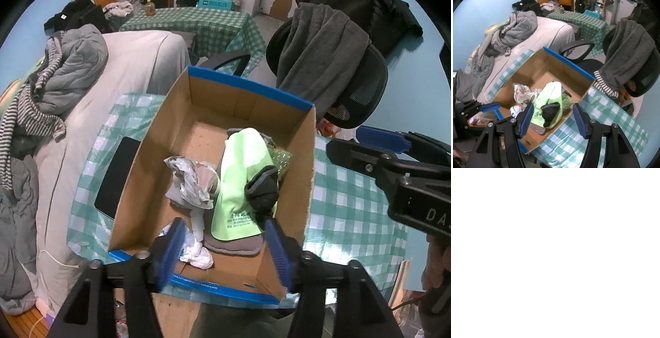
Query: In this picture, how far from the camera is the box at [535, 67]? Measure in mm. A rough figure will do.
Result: 339
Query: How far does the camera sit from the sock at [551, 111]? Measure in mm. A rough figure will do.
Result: 231
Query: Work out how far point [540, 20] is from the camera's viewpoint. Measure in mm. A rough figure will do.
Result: 1049
